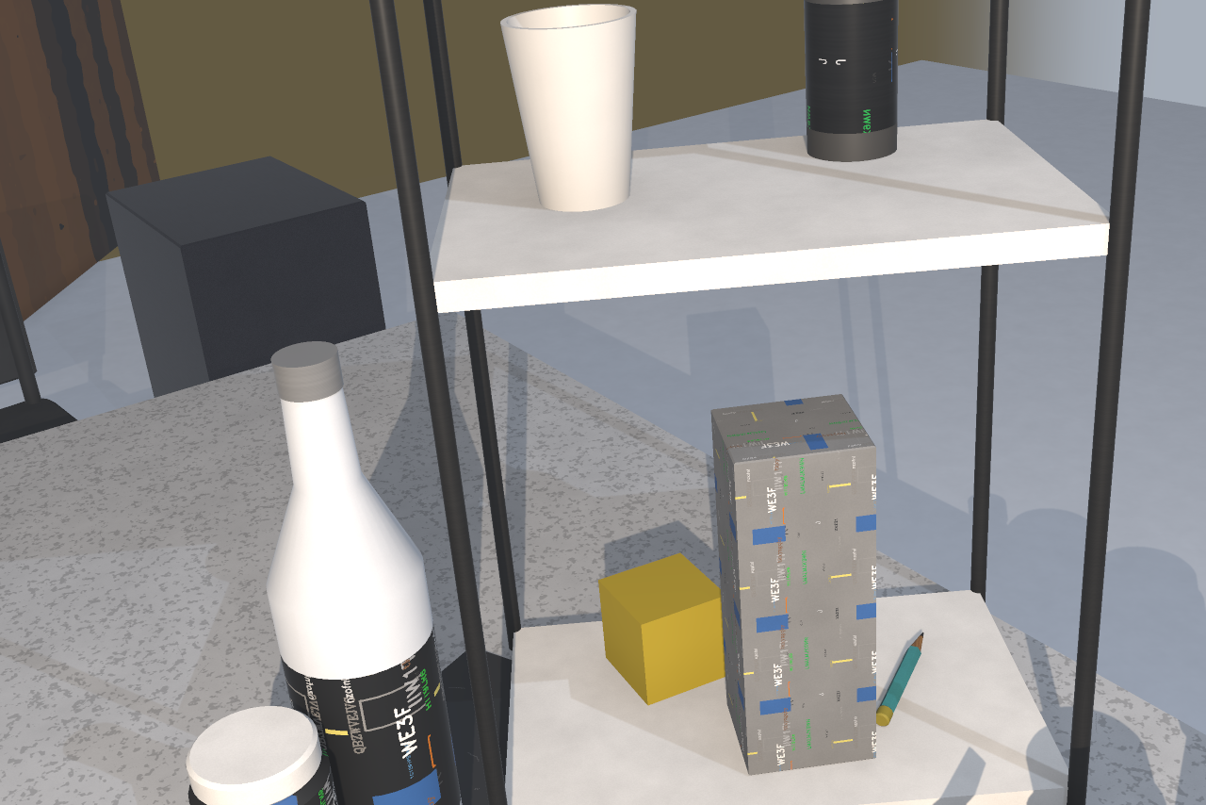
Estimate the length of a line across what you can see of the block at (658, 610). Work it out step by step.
Real size ≈ 8.1 cm
Edges: (643, 564), (685, 690)
Size in pixels = √((685 − 643)² + (690 − 564)²) = 133 px
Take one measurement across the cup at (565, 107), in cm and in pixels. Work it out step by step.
Real size ≈ 5.5 cm
Edges: (519, 107), (632, 107)
Size in pixels = 632 − 519 = 113 px
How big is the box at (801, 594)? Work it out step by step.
Real size ≈ 20.7 cm
Edges: (791, 399), (811, 766)
Size in pixels = √((811 − 791)² + (766 − 399)²) = 368 px
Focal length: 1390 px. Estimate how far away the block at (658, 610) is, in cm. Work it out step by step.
Depth = focal length × real size ÷ size in pixels = 1390 × 8.1 ÷ 133 = 84.7 cm
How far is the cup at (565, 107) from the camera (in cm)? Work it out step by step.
Depth = focal length × real size ÷ size in pixels = 1390 × 5.5 ÷ 113 = 67.7 cm
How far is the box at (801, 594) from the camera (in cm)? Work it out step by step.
Depth = focal length × real size ÷ size in pixels = 1390 × 20.7 ÷ 368 = 78.2 cm
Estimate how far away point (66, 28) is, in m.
4.663
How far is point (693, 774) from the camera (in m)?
0.779
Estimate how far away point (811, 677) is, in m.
0.750
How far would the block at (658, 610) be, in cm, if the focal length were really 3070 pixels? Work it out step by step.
Depth = focal length × real size ÷ size in pixels = 3070 × 8.1 ÷ 133 = 187.0 cm
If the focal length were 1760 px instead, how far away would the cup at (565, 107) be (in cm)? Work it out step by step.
Depth = focal length × real size ÷ size in pixels = 1760 × 5.5 ÷ 113 = 85.7 cm
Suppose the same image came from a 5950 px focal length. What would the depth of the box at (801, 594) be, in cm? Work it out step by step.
Depth = focal length × real size ÷ size in pixels = 5950 × 20.7 ÷ 368 = 334.7 cm
